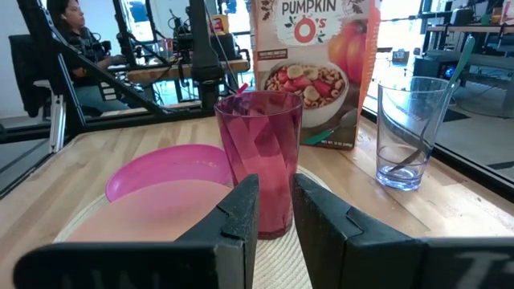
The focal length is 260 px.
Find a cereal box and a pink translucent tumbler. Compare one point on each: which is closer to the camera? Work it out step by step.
Cereal box: pixel (315, 39), depth ≈ 43.3 cm
Pink translucent tumbler: pixel (259, 116), depth ≈ 22.2 cm
Compare the depths: 22.2 < 43.3
Answer: pink translucent tumbler
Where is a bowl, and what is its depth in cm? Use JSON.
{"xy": [316, 116], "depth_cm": 48.6}
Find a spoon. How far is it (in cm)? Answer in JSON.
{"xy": [461, 63], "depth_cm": 28.8}
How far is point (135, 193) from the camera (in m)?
0.288
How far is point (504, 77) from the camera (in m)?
3.258
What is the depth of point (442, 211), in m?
0.325
